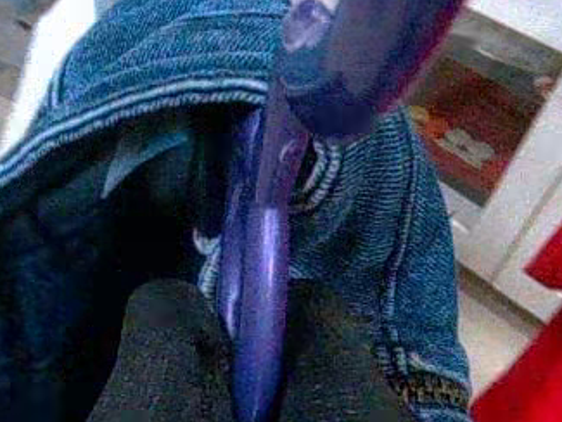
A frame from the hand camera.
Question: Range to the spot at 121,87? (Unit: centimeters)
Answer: 9.7 centimeters

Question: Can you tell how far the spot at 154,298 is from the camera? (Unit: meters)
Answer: 0.085 meters

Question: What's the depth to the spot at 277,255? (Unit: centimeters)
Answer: 7.9 centimeters

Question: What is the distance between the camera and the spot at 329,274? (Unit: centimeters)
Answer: 12.0 centimeters

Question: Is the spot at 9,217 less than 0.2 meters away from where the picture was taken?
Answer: yep

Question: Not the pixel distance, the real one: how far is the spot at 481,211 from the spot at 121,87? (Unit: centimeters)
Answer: 103.9 centimeters

